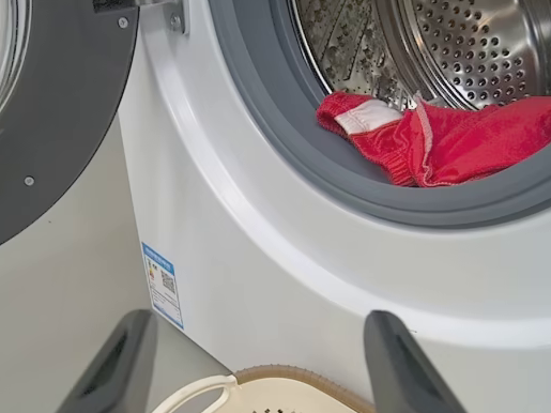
Is point (350, 371) more in the foreground than point (442, 280)? Write 1 for yes and 0 for no. 0
What distance is point (391, 80) from the camera at? Answer in a sentence. Point (391, 80) lies at roughly 25.2 inches from the camera.
Tell me the distance between point (391, 80) and point (350, 371). Answer in a sentence. As the crow flies, point (391, 80) to point (350, 371) is 14.3 inches.
